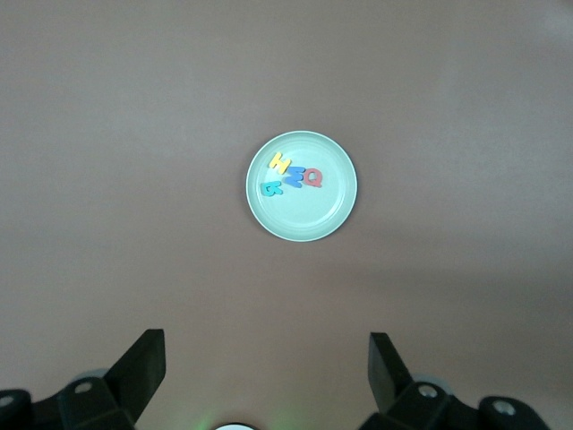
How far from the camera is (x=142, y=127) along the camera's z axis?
2.102ft

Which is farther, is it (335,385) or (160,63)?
(335,385)

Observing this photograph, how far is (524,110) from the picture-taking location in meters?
0.629

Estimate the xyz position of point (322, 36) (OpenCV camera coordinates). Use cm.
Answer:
(6.0, -32.5, 61.6)

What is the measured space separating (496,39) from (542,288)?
18.83 inches

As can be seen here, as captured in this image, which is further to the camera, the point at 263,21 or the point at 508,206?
the point at 508,206

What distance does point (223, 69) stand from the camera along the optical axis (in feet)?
2.051

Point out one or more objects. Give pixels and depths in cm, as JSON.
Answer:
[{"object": "green plate", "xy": [302, 186], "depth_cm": 64.7}]

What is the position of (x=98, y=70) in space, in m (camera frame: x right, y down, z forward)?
(-0.347, -0.271, 0.628)

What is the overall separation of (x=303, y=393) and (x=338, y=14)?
730 mm

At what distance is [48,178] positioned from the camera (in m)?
0.656

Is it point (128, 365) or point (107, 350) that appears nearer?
point (128, 365)

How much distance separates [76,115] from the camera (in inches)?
25.14

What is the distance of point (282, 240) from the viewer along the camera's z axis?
667 millimetres

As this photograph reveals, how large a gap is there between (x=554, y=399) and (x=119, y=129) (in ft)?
3.327

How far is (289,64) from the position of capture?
0.623 metres

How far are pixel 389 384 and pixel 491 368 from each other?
2.409 feet

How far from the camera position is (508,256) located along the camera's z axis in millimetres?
667
